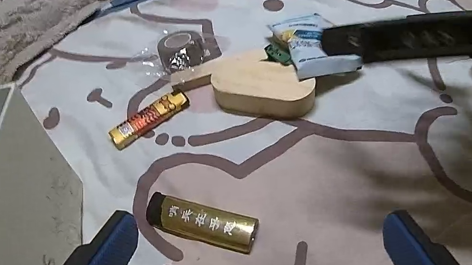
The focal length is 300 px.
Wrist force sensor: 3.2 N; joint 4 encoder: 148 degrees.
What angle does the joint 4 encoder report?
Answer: 148 degrees
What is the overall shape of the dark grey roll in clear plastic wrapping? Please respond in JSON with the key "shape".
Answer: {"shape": "ring"}
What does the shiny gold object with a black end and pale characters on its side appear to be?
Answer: It appears to be a cigarette lighter.
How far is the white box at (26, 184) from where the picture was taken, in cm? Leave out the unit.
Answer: 13.1
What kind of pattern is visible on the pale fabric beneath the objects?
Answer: The fabric bears thick, curving brownish lines along with spots and short strokes.
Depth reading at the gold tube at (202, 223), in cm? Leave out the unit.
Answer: 18.8
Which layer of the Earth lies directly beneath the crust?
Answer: The mantle
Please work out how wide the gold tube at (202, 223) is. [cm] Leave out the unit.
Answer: 2.5
